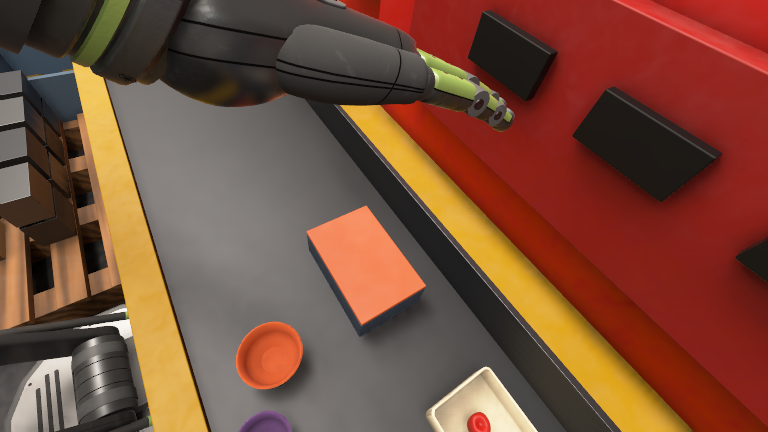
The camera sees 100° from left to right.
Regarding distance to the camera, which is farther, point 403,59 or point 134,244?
point 134,244

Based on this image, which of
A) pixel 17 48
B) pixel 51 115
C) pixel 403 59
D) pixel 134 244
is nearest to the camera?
pixel 17 48

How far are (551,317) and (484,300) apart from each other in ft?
0.34

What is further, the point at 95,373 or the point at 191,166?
the point at 95,373

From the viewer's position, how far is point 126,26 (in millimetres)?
80

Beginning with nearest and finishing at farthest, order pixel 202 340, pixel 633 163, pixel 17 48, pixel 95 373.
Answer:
pixel 17 48
pixel 633 163
pixel 202 340
pixel 95 373

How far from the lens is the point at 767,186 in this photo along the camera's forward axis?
0.864 feet

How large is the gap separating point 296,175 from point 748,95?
70.7 cm

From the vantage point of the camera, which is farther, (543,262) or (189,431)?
(543,262)

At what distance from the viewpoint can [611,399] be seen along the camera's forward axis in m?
0.45

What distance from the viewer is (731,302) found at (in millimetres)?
314

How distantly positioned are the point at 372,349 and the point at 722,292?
0.45 m

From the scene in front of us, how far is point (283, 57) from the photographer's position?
10.1 cm

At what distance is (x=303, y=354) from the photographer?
1.752ft

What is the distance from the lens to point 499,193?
572 mm

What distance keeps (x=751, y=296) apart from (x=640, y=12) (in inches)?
10.97

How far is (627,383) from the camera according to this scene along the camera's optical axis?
1.535 feet

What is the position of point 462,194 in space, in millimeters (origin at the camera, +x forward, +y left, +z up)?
(651, -158, 43)

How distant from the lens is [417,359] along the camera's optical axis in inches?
21.65

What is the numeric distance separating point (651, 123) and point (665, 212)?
0.10 meters

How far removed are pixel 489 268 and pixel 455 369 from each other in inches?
7.08

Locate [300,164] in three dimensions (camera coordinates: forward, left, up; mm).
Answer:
(785, 202, 125)

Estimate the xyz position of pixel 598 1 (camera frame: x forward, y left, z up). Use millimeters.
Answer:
(311, -206, 206)
